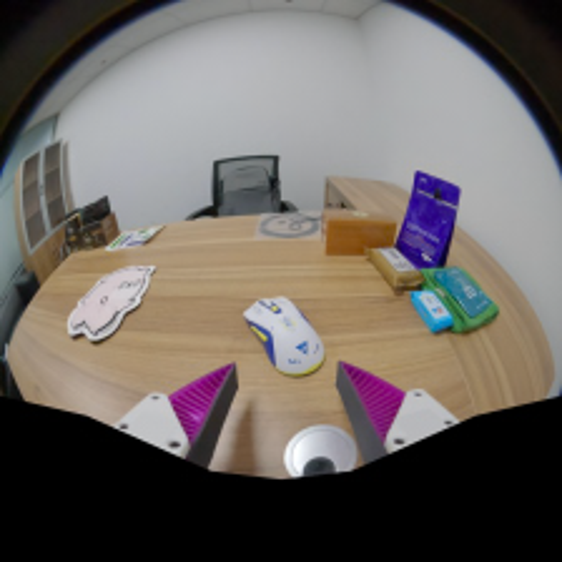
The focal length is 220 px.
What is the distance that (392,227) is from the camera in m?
0.396

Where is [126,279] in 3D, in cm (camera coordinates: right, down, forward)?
(-33.2, -0.2, 38.5)

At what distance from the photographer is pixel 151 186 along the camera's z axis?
154.6cm

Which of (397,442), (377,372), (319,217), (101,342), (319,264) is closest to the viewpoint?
(397,442)

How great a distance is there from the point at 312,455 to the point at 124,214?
2332mm

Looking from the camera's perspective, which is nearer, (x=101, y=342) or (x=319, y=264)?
(x=101, y=342)

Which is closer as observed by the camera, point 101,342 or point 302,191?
point 101,342

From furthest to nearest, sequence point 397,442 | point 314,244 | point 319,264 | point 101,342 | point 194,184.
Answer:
point 194,184 > point 314,244 > point 319,264 > point 101,342 > point 397,442

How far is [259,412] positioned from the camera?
189 millimetres

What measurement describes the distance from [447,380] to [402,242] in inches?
12.14

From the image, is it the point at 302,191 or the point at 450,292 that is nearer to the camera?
the point at 450,292

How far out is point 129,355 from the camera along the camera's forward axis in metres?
0.238

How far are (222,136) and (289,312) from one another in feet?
5.328

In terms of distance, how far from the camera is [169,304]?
326mm

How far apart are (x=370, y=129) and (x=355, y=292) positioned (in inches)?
62.05

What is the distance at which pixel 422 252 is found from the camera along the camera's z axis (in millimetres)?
370

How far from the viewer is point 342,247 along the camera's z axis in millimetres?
423

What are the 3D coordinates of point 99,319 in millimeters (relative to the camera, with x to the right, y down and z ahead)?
(-316, 68, 274)

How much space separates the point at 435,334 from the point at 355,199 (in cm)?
67.8

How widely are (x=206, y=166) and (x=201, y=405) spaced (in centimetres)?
177.4

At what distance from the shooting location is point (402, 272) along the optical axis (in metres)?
0.319

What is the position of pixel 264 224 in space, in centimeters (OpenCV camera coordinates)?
(-4.5, -15.1, 58.1)

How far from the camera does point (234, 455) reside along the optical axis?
149mm
